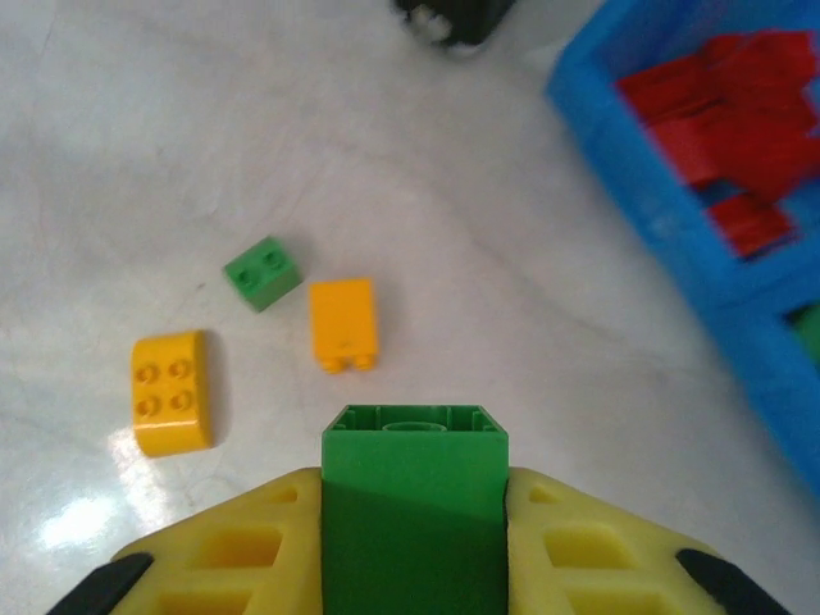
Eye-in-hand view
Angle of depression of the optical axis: 75°
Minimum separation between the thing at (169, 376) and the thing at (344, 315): 6 centimeters
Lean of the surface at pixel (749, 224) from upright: 88°
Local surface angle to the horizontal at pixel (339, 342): 3°
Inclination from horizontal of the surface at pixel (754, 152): 17°
